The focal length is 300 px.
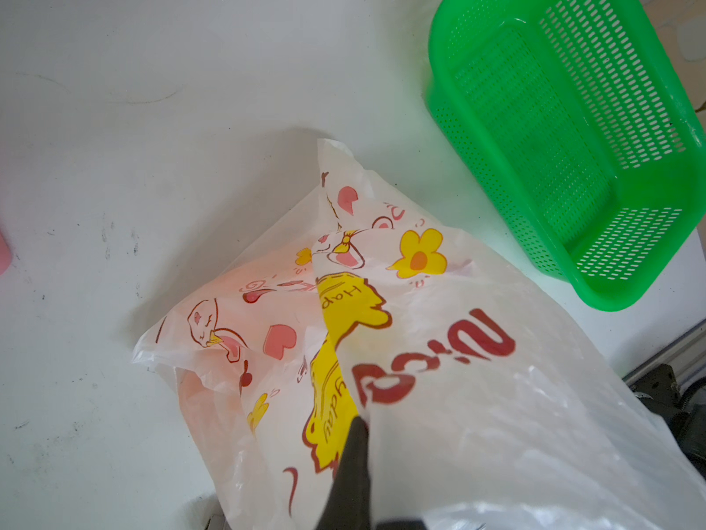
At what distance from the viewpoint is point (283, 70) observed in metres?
0.344

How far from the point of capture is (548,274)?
386 mm

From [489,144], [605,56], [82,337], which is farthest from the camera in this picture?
[605,56]

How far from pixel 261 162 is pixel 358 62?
0.166 metres

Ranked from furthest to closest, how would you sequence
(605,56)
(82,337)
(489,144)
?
(605,56) → (82,337) → (489,144)

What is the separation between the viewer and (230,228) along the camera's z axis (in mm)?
334

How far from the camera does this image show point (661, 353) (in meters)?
0.455

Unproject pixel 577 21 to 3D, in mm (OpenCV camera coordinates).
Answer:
(286, -289, 354)

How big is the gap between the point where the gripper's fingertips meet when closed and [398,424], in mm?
12

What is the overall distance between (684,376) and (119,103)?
2.885 ft

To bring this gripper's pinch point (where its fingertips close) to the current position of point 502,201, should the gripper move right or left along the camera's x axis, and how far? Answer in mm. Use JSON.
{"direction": "right", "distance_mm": 179}

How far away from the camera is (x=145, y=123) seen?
319 millimetres

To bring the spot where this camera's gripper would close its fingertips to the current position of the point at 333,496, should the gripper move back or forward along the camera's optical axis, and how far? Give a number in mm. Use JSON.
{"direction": "back", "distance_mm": 31}

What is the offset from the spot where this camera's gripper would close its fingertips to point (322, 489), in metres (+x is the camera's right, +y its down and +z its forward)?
(-0.021, 0.050, 0.048)

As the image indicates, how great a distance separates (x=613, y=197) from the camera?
1.395 feet

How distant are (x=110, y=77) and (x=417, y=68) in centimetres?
33.7

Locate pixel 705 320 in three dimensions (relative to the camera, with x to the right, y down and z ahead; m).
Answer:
(0.619, 0.092, 0.474)

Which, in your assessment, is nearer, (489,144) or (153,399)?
(489,144)

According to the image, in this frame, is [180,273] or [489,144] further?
[180,273]

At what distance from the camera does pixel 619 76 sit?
35.7 centimetres

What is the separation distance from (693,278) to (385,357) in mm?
677

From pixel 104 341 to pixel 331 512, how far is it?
1.158ft

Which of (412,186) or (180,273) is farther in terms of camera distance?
(412,186)

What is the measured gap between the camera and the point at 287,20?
345 mm

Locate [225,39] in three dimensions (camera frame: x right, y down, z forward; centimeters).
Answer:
(-13.9, -23.1, 33.3)

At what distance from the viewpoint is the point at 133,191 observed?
1.041 feet

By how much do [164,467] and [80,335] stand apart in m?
0.152
